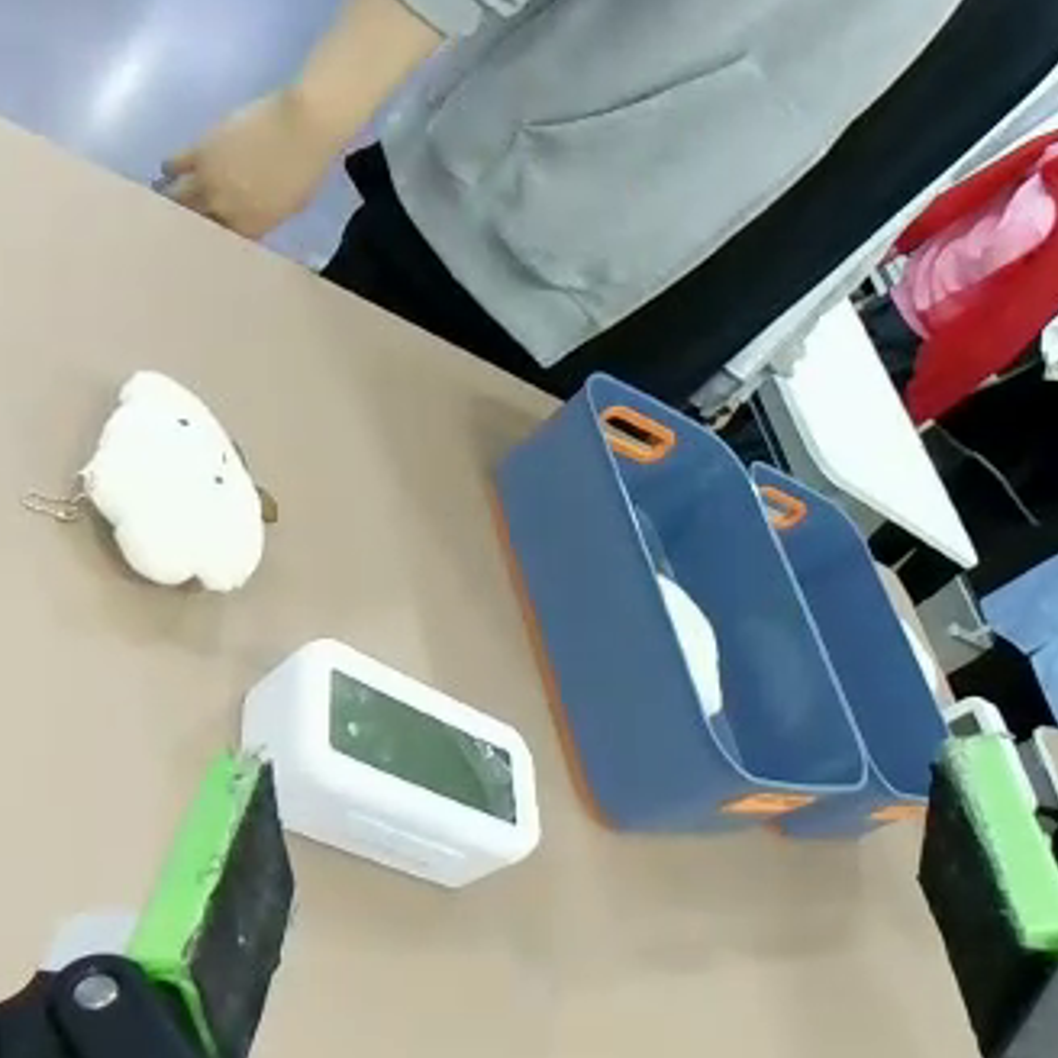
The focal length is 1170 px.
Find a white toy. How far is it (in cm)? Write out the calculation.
Pixel: (172, 485)
Endpoints: (114, 414), (240, 582)
Apparent span = √((240 − 114)² + (582 − 414)²) = 210 px
Real span ≈ 9.0 cm
Distance = focal length × real span / apparent span = 1170 × 9.0 / 210 = 50.1 cm
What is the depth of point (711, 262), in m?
0.87
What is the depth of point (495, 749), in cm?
52.6
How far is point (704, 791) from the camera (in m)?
0.61
